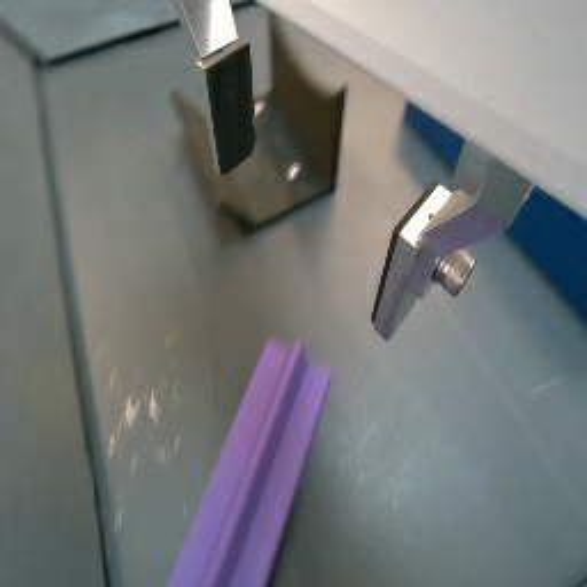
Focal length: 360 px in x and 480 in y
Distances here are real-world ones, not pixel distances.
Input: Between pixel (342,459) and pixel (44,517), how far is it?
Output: roughly 6.4 inches
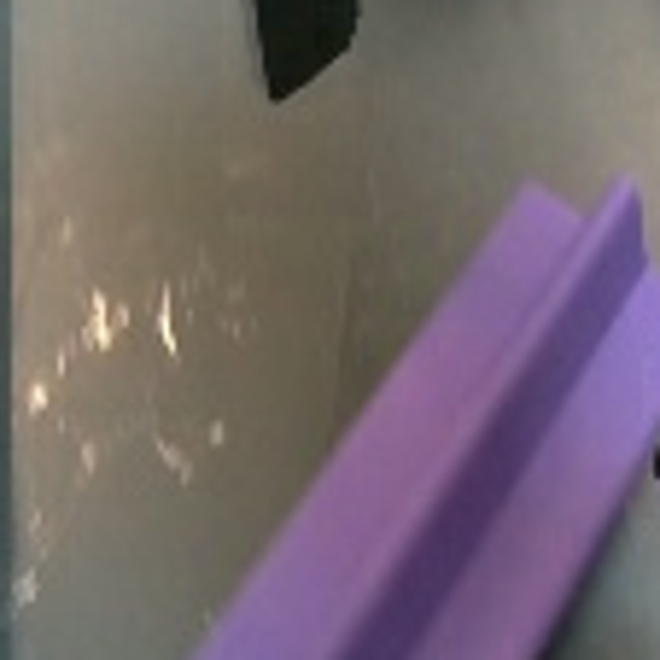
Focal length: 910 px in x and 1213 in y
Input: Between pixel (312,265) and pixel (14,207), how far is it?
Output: roughly 2.9 inches
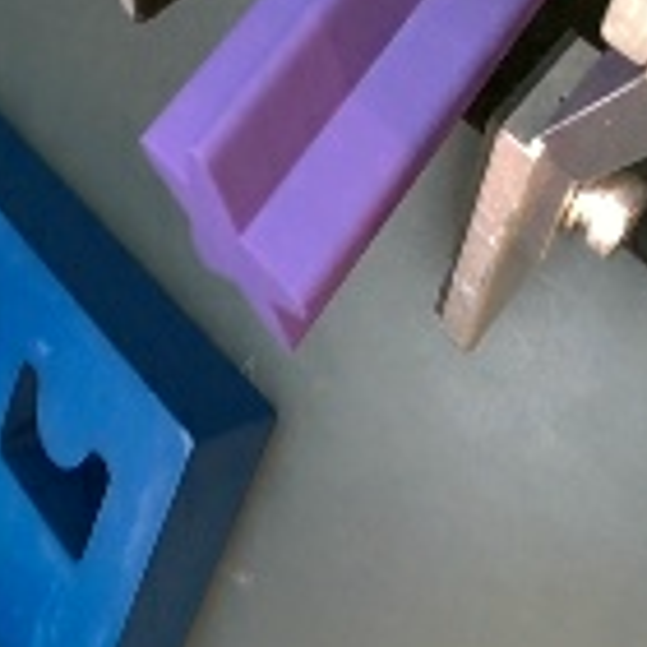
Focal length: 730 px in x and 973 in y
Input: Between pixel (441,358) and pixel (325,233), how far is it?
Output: roughly 4.5 inches
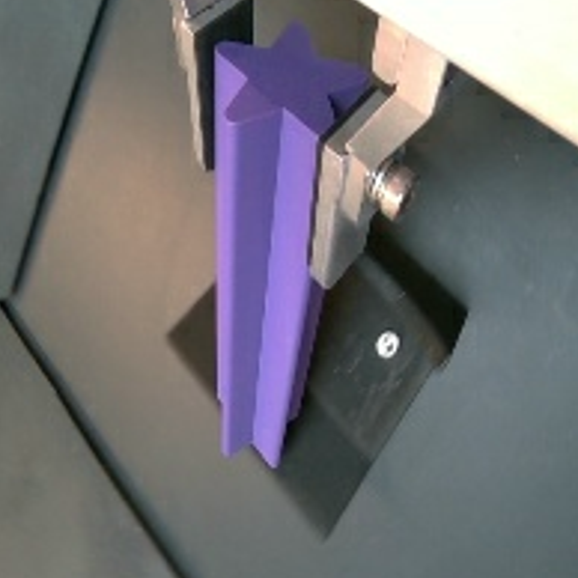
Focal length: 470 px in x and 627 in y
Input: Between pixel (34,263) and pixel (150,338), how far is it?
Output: roughly 4.9 inches
